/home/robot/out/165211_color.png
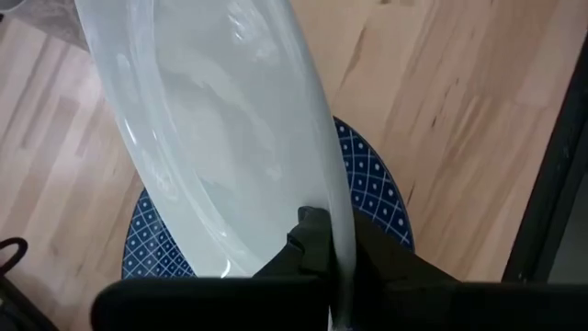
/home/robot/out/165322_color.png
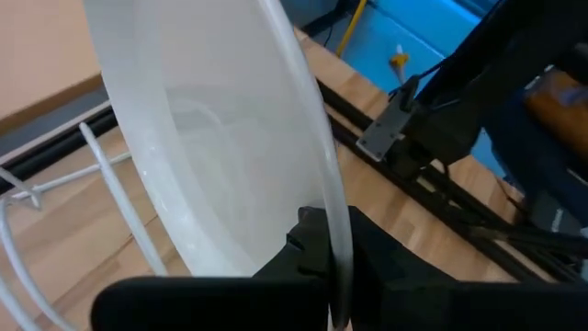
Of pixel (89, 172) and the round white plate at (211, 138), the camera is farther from pixel (89, 172).
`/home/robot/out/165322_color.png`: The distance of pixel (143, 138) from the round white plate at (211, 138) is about 6.2 cm.
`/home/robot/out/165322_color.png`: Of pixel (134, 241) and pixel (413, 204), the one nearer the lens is pixel (134, 241).
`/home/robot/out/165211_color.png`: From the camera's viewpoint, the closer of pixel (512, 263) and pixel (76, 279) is pixel (512, 263).
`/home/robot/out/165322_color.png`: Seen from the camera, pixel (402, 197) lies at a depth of 50.8 cm.
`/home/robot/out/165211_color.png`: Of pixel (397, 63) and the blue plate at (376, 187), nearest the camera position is the blue plate at (376, 187).
